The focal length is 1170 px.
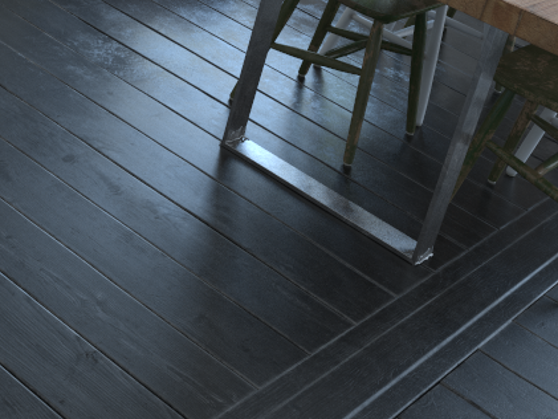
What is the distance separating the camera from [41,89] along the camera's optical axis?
10.1 ft

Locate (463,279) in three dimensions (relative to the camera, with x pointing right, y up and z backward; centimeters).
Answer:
(43, -16, -281)

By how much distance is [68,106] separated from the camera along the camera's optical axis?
3032 mm

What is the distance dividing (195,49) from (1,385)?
5.45 feet

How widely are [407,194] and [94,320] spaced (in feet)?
3.54

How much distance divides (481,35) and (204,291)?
5.41 feet

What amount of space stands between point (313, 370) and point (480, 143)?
84 centimetres

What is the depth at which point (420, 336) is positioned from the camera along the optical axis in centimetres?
257

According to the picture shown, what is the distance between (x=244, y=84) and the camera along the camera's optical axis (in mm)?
2988

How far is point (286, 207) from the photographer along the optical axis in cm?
289

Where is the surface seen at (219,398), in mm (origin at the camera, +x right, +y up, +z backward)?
(-109, -336, -2236)

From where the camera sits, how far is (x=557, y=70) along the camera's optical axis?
2.92 m

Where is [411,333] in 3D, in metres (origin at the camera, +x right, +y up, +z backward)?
(0.28, -0.26, -2.57)

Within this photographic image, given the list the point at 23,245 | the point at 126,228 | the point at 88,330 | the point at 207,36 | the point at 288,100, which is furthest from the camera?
the point at 207,36

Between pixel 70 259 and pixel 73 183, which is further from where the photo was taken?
pixel 73 183

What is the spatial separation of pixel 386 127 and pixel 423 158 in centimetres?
17

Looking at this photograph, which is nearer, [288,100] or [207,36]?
[288,100]

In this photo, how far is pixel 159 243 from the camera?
103 inches

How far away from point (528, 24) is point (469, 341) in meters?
0.70

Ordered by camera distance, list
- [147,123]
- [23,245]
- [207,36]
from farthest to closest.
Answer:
[207,36], [147,123], [23,245]

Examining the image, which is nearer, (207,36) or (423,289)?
(423,289)

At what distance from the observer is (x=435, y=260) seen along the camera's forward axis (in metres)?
2.86

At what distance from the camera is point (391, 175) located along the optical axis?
10.5 feet
